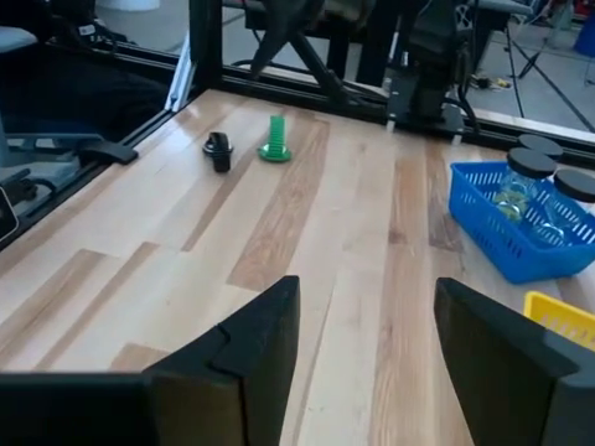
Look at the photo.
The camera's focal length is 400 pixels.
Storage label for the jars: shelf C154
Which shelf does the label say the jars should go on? The label says the jars go on shelf C154.
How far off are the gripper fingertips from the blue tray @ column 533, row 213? 38.3 centimeters
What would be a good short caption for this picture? Robot gripper above a wooden tabletop
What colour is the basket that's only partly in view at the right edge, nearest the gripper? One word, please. Yellow
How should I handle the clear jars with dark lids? Gently, keeping them upright
